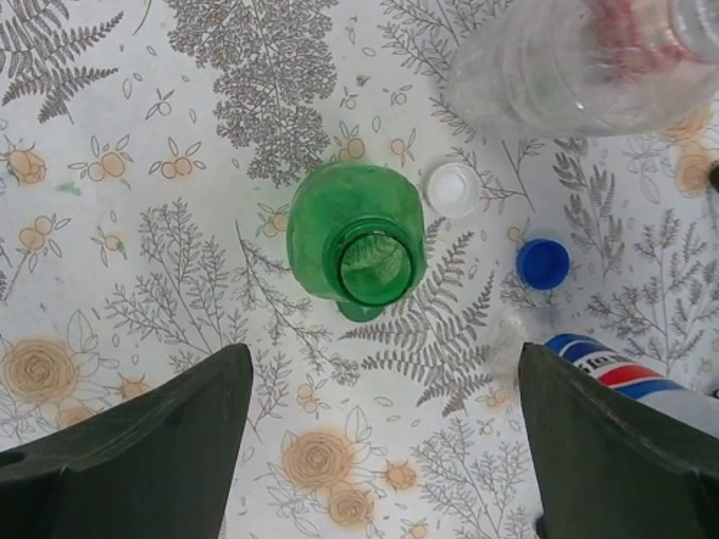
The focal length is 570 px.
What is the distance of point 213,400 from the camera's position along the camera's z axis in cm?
11.8

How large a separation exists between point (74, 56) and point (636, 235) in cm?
33.9

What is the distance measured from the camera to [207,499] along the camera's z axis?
11.5 centimetres

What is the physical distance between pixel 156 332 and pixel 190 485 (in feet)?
0.804

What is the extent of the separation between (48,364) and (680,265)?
394mm

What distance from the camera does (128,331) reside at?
0.333 meters

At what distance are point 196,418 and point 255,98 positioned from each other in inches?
9.46

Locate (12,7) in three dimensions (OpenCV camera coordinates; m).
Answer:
(-0.175, -0.132, 0.295)

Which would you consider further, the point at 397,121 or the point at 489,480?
the point at 489,480

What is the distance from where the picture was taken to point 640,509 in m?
0.075

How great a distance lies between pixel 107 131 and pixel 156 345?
12.2cm

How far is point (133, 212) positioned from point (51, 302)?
70mm

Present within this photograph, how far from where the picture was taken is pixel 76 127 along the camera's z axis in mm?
309

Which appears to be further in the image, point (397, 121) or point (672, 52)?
point (397, 121)

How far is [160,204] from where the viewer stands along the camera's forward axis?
32.0 cm

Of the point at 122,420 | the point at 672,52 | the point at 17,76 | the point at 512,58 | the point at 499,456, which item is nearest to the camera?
the point at 122,420

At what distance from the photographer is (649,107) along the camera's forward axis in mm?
168

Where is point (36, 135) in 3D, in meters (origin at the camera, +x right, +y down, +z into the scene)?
(-0.171, -0.071, 0.308)

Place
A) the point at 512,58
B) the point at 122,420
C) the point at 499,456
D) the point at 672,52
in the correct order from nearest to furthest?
the point at 122,420 → the point at 672,52 → the point at 512,58 → the point at 499,456

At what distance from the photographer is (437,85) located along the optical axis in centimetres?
32.0

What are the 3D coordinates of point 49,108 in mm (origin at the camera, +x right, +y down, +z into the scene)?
(-163, -85, 306)

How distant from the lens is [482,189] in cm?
33.4
